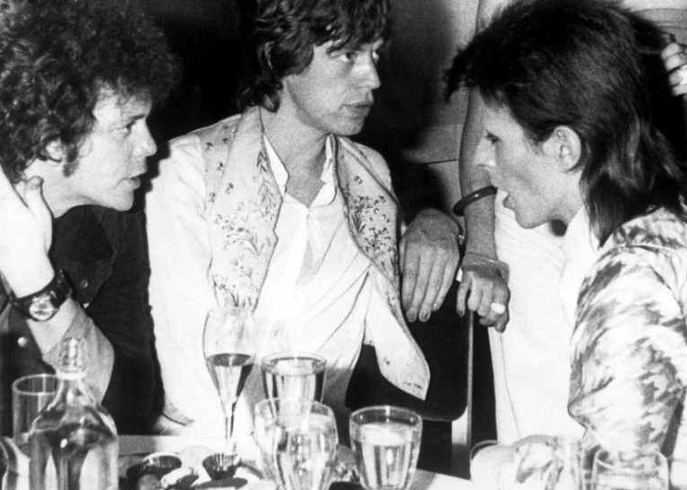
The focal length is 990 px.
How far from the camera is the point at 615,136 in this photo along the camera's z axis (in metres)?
1.39

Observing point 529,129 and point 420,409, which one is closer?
point 529,129

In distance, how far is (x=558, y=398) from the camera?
6.64ft

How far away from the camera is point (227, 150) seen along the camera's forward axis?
1953mm

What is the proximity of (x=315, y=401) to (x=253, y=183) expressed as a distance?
89 cm

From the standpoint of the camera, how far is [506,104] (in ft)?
4.86

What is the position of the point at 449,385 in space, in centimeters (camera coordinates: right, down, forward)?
(22, 29, 204)

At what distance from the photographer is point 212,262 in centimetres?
191

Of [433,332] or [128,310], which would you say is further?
[433,332]

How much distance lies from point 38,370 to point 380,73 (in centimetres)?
229

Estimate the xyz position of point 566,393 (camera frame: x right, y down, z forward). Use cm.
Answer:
(45, 30, 201)

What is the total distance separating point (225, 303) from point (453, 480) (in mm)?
830

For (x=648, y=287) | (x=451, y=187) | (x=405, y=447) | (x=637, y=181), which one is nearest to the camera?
(x=405, y=447)

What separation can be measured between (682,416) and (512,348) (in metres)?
0.81

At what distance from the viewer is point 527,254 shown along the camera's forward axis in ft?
6.51

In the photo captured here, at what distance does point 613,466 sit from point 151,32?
1.07m

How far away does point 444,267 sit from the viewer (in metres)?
1.90

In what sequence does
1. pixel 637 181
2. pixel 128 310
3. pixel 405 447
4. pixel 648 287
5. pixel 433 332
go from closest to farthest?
pixel 405 447 < pixel 648 287 < pixel 637 181 < pixel 128 310 < pixel 433 332

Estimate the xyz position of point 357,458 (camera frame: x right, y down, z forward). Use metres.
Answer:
(0.01, 0.20, 0.94)

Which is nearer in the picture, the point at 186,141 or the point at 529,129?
the point at 529,129

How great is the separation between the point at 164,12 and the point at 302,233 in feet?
3.88

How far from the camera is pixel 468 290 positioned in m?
1.93

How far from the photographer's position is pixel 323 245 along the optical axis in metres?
1.98
